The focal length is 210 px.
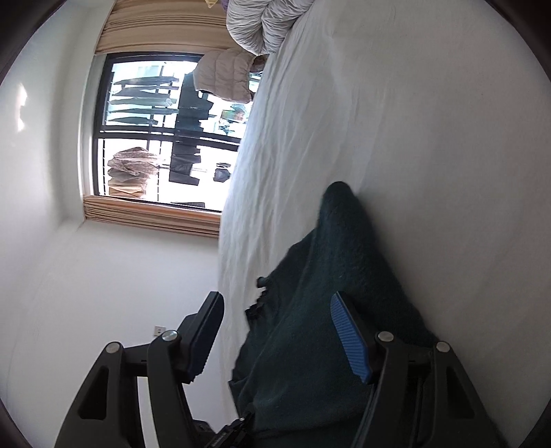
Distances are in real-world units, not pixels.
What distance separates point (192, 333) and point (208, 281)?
2.003m

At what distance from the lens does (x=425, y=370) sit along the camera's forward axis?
57 millimetres

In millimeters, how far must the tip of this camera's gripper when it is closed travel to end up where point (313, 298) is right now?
52

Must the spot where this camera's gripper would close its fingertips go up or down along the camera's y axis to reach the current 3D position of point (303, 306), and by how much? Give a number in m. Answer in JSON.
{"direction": "down", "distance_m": 0.024}

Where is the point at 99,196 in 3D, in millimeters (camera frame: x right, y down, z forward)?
(-2149, -500, 1848)

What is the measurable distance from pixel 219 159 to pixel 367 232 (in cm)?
350.0

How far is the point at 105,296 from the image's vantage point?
131.8cm

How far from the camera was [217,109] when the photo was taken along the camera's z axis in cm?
271.9

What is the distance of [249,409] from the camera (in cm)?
27.8

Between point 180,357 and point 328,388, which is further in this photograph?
point 328,388

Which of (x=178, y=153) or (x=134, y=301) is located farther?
(x=178, y=153)

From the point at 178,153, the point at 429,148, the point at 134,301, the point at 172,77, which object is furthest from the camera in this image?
the point at 178,153

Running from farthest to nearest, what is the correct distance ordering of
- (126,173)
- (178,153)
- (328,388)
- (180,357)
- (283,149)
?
(178,153)
(126,173)
(283,149)
(328,388)
(180,357)

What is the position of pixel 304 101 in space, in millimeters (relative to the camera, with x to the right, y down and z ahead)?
(45, -229, 298)

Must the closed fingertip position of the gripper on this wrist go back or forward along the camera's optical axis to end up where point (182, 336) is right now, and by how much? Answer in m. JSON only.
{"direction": "back", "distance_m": 0.054}

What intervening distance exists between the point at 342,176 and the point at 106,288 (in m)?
2.037

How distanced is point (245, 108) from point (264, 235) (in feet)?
10.318

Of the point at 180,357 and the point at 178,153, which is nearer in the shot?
the point at 180,357

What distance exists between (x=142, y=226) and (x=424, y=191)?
8.597 ft

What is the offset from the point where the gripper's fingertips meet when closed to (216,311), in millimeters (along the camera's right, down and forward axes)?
(-33, 2, -27)

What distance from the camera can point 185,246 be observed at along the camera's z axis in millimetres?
2189

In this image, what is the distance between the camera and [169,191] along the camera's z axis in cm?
323.0

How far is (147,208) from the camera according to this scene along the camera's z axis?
206.6cm

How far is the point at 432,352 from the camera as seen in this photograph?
6.1 cm

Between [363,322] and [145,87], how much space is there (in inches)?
119.18

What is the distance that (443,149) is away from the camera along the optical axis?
8.5 cm

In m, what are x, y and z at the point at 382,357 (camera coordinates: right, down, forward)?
(0.041, 0.046, 0.065)
